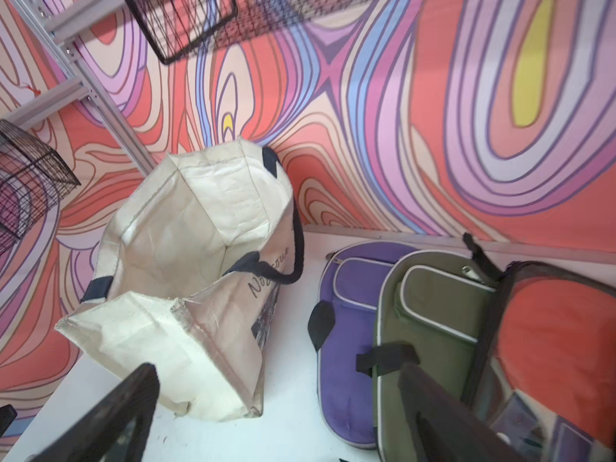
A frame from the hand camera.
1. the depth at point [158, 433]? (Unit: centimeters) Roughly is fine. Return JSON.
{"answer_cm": 37}
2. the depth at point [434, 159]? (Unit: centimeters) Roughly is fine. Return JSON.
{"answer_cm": 42}
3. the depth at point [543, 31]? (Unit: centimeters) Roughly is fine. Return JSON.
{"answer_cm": 29}
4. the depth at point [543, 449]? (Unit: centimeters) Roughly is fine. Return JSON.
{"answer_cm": 27}
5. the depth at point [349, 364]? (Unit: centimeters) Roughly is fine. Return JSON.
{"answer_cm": 36}
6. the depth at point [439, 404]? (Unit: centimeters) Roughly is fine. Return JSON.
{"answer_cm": 8}
